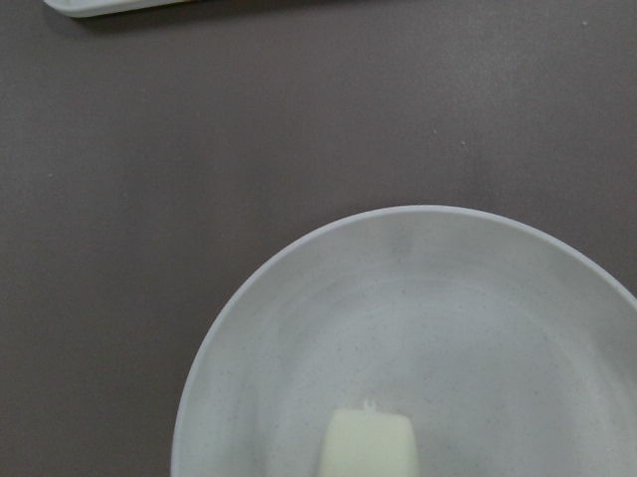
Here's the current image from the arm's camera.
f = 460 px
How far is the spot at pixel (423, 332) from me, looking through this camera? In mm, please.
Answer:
204
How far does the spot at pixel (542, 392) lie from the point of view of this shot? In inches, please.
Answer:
7.5
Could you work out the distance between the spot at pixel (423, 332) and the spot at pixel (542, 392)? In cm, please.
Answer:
5.3
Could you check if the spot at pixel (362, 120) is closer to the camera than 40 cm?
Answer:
Yes.
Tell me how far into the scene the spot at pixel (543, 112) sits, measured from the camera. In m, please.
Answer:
0.221
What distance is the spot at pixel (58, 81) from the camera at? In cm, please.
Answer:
27.3
